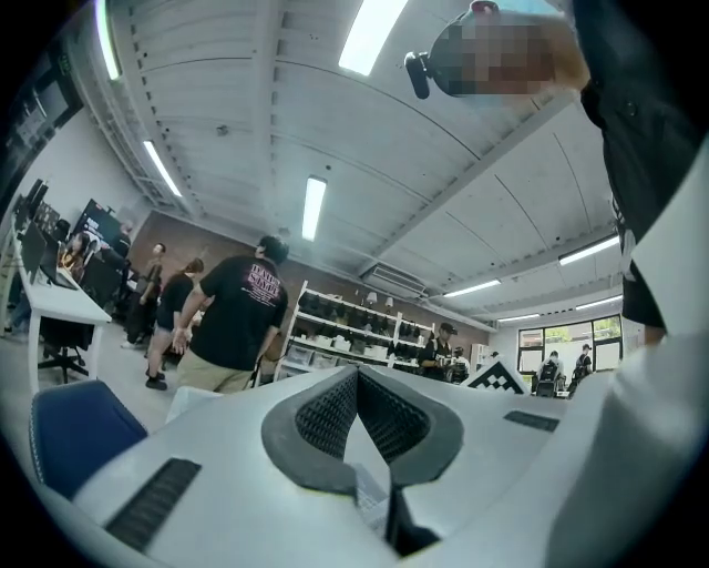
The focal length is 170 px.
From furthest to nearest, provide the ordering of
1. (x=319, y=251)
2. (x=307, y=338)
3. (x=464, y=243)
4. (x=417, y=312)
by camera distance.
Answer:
(x=417, y=312)
(x=319, y=251)
(x=307, y=338)
(x=464, y=243)

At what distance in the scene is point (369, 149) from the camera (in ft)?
4.513

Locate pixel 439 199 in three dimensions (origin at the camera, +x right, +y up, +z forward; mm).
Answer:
(924, 932, 1642)

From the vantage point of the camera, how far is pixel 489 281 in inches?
92.30

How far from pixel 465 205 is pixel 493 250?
1.043 metres

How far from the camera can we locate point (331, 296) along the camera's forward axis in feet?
9.727

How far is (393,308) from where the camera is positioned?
3966mm

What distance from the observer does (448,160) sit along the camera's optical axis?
126.1 cm

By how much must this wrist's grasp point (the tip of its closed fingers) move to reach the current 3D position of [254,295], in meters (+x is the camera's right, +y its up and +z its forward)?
(-0.619, -0.024, 0.805)

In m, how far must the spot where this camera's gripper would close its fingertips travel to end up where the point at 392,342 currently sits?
3.306

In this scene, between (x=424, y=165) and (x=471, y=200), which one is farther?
(x=471, y=200)

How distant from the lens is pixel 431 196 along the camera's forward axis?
5.628 feet

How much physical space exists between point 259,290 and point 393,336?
2809 millimetres

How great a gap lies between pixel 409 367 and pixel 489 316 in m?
3.252

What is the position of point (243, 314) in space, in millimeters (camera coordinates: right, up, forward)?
(-666, -187, 873)

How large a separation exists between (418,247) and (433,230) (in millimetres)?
502

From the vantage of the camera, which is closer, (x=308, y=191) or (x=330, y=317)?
(x=308, y=191)

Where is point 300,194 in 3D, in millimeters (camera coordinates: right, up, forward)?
(-781, 1247, 2149)

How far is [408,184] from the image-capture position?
5.444 feet

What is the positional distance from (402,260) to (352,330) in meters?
1.621

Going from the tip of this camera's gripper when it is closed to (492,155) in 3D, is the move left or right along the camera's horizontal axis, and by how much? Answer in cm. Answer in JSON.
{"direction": "right", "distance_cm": 116.3}

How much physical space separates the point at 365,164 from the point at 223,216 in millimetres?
3332

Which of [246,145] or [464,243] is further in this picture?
[464,243]

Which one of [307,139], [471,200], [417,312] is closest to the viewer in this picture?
[307,139]

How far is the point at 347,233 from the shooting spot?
110.48 inches

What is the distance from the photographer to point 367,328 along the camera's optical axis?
3.073 m

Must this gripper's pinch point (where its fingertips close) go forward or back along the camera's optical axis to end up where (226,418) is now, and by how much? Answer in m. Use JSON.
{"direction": "back", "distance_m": 0.052}
